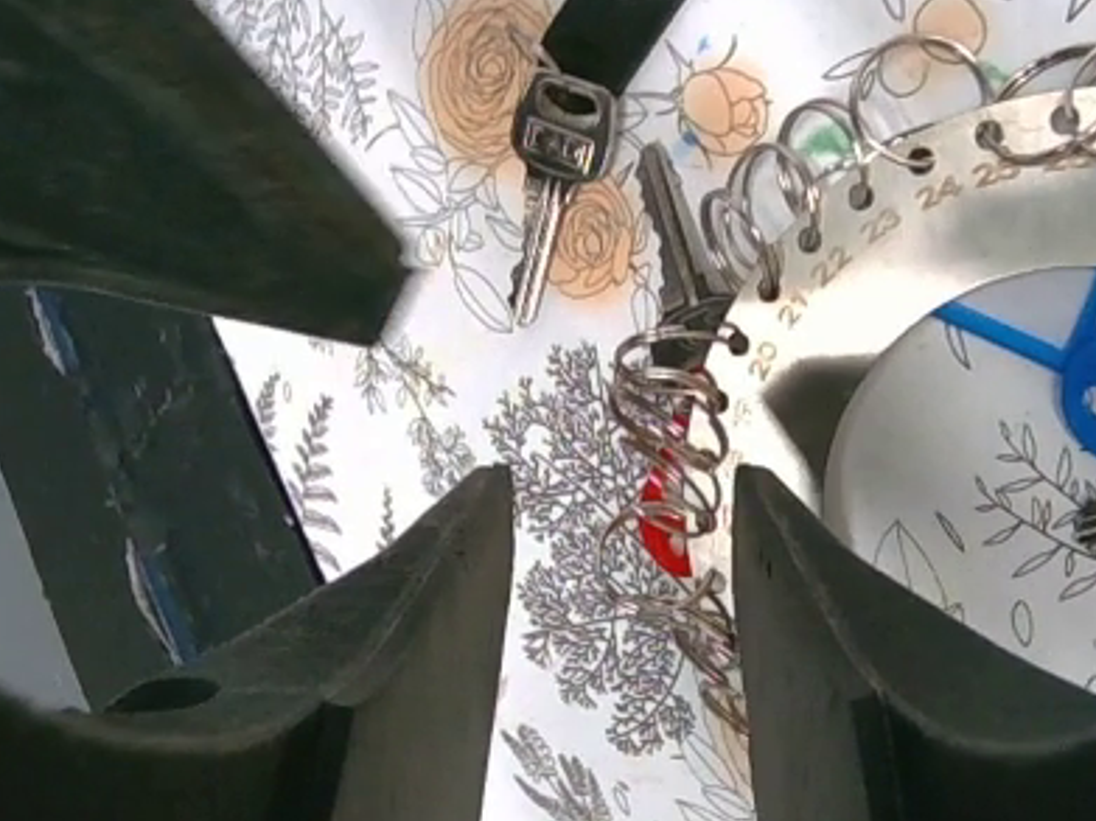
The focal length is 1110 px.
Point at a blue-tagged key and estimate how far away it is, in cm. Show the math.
Position in the image: (1041, 315)
Edges: (1038, 274), (1066, 359)
Size in pixels = √((1066 - 1038)² + (359 - 274)²) = 89 px
Physical size ≈ 1.4 cm
Distance = focal length × physical size / size in pixels = 1110 × 1.4 / 89 = 17.5 cm
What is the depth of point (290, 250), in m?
0.089
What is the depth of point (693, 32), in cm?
20.9
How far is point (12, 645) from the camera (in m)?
0.370
